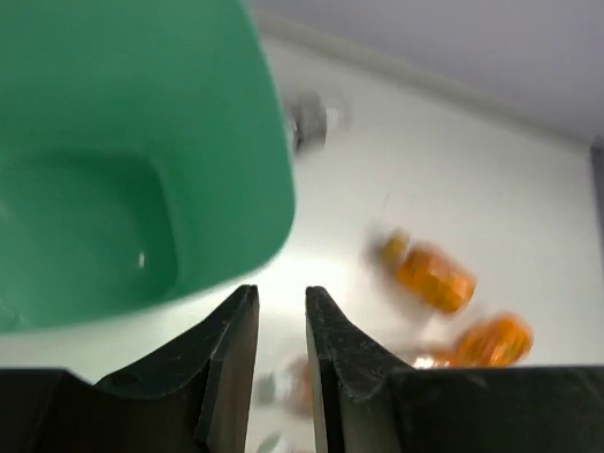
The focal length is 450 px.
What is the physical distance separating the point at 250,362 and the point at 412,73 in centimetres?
64.8

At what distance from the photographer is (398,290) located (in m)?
0.579

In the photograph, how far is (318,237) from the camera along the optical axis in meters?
0.550

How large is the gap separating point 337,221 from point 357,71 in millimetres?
229

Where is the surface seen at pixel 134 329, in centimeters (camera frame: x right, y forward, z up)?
(-16.5, 43.5, -10.1)

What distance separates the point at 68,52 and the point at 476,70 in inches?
23.17

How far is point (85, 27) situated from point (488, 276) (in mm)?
580

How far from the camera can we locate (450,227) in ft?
2.119

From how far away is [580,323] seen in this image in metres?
0.711

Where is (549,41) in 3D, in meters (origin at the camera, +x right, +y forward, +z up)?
(0.347, 0.639, 0.259)

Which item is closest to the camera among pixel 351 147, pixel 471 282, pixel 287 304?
pixel 287 304

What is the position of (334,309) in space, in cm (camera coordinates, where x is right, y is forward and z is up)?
(0.8, 11.7, -2.2)

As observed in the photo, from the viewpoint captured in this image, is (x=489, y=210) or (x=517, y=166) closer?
(x=489, y=210)

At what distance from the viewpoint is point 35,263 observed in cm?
41.1

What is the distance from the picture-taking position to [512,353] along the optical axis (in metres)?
0.560

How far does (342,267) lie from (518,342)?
24.4cm

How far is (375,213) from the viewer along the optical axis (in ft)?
1.955

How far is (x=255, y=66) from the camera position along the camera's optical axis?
27.7 cm

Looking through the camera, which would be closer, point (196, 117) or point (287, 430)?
point (196, 117)

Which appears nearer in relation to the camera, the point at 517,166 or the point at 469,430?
the point at 469,430

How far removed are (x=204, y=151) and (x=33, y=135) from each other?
0.555ft

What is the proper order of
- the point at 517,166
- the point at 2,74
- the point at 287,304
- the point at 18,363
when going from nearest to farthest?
the point at 2,74, the point at 18,363, the point at 287,304, the point at 517,166

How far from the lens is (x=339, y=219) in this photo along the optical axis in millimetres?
569
